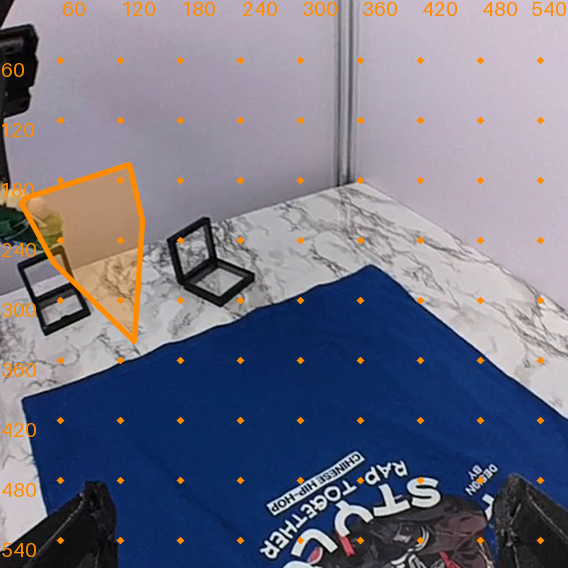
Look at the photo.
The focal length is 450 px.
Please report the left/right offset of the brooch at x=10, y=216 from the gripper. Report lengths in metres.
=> Left 0.175 meters.
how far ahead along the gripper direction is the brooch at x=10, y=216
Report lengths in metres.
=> 0.164 meters.
